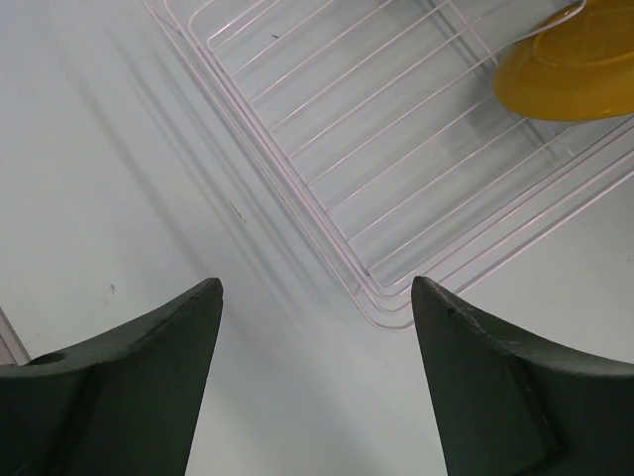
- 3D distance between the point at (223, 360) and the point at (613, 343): 33 cm
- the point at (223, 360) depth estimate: 35 cm
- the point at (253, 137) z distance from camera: 36 cm
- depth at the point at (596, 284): 32 cm
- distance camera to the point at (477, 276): 33 cm
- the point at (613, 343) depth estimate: 32 cm
